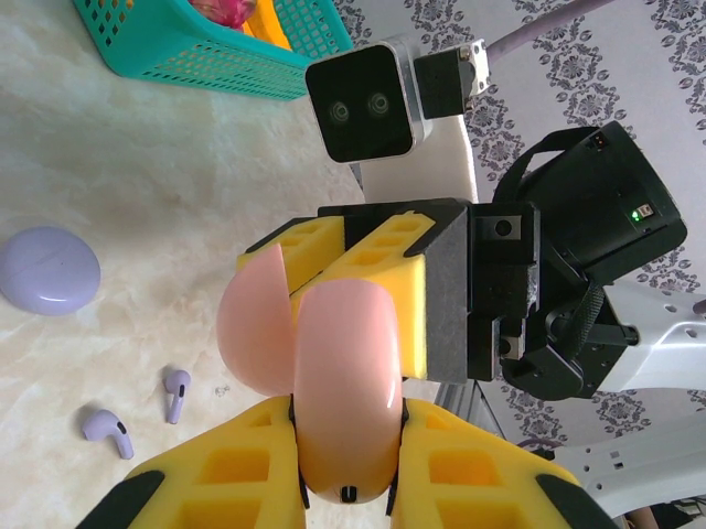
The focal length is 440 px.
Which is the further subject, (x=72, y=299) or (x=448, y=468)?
(x=72, y=299)

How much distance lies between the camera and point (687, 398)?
66.1cm

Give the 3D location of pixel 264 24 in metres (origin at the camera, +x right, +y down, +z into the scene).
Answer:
(-0.090, -0.270, 0.477)

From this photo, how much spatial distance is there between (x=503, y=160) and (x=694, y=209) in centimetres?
26.7

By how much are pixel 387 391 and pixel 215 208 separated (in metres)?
0.338

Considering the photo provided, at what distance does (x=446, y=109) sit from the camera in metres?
0.165

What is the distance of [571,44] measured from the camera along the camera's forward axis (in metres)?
0.601

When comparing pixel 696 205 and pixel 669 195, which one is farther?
pixel 696 205

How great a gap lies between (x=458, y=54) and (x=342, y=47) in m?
0.456

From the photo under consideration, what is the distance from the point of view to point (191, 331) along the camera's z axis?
0.310 meters

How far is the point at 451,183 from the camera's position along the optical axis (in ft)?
0.600

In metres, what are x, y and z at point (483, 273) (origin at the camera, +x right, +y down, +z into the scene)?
(0.052, 0.002, 0.162)

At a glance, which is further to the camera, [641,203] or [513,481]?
[641,203]

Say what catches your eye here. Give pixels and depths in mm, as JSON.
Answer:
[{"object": "pink charging case", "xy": [348, 364], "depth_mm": 74}, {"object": "closed lilac case", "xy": [45, 269], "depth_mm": 221}, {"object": "lilac earbuds", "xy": [107, 430], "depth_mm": 226}]

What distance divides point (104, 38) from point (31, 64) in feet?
0.196

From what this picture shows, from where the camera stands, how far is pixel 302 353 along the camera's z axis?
76 mm

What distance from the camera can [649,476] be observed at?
1.244 ft

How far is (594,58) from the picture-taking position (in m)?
0.597
